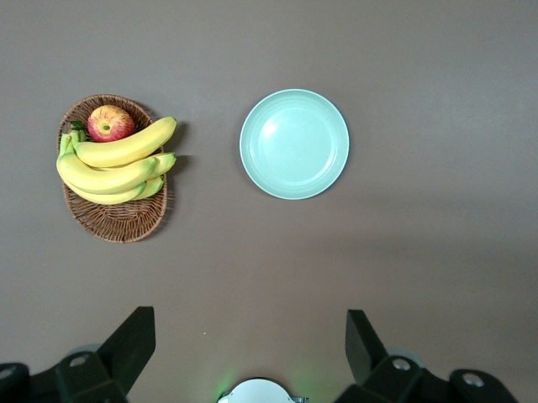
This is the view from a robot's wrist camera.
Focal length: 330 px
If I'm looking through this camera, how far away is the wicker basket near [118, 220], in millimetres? 654 mm
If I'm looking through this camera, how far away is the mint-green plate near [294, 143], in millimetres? 611 mm
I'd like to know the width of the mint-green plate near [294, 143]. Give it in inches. 7.8 in
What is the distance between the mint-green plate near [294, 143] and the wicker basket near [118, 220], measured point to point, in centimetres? 38.4 cm
